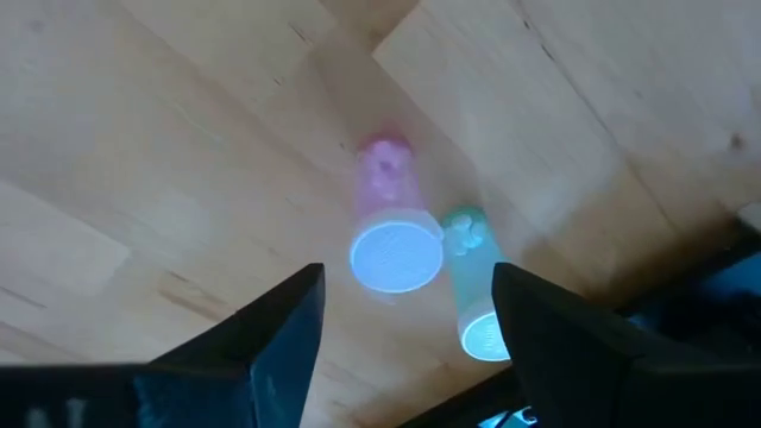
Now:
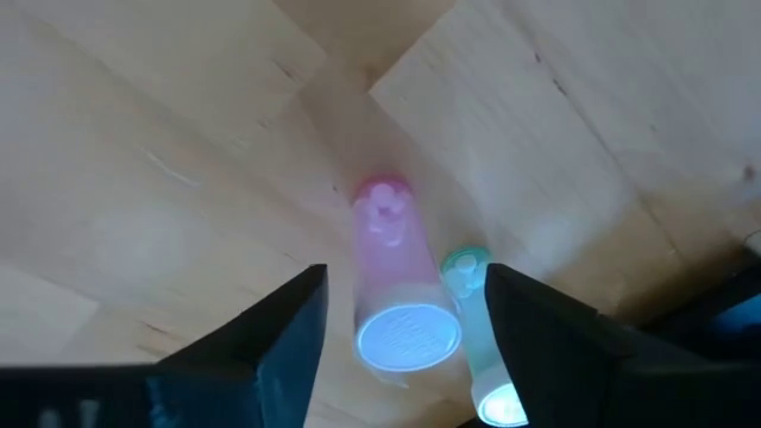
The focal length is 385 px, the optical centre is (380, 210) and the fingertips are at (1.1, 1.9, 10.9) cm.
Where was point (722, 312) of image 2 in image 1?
[709, 278]
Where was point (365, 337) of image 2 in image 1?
[357, 254]
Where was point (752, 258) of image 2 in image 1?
[744, 230]
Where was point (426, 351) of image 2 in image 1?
[413, 272]
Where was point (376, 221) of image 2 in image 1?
[378, 177]
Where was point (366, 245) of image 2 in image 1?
[367, 198]
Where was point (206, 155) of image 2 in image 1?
[227, 109]
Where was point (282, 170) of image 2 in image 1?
[293, 126]
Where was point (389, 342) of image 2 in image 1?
[379, 261]
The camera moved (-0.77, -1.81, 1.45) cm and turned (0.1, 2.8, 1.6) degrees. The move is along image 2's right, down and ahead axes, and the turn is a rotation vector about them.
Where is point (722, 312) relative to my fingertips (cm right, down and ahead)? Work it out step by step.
Same point in image 1: (709, 278)
Lens distortion: small
With the camera's turn undone = (709, 278) rotated by (-0.1, -2.8, -1.6) degrees = (679, 267)
Shift in y = 267 - 312 = -45 px
Pixels from centre = 267 - 210 = 57 px
Depth = (focal length * move down - pixels from centre * move ahead) / shift = (385 * (-1.81) - 57 * 1.45) / (-45) = (-696.85 - 82.65) / (-45) = -779.5 / (-45) = 17.3 cm
Right of the camera ≈ 15.6 cm
Down from the camera ≈ 4.7 cm
From the fingertips = (right, down, depth) - fingertips = (15.6, 4.7, 17.3) - (1.1, 1.9, 10.9) = (14.5, 2.8, 6.4) cm
Between the fingers? no
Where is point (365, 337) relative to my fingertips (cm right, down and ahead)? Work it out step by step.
Same point in image 1: (357, 254)
Lens distortion: small
With the camera's turn undone = (357, 254) rotated by (-0.1, -2.8, -1.6) degrees = (339, 256)
Shift in y = 256 - 337 = -81 px
Pixels from centre = 256 - 210 = 46 px
Depth = (focal length * move down - pixels from centre * move ahead) / shift = (385 * (-1.81) - 46 * 1.45) / (-81) = (-696.85 - 66.7) / (-81) = -763.55 / (-81) = 9.4 cm
Right of the camera = (x - centre x) * depth / focal length = (365 - 380) * 9.4 / 385 = -0.4 cm
Down from the camera = (y - centre y) * depth / focal length = (337 - 210) * 9.4 / 385 = 3.1 cm
From the fingertips = (right, down, depth) - fingertips = (-0.4, 3.1, 9.4) - (1.1, 1.9, 10.9) = (-1.5, 1.2, -1.5) cm
Between the fingers? yes
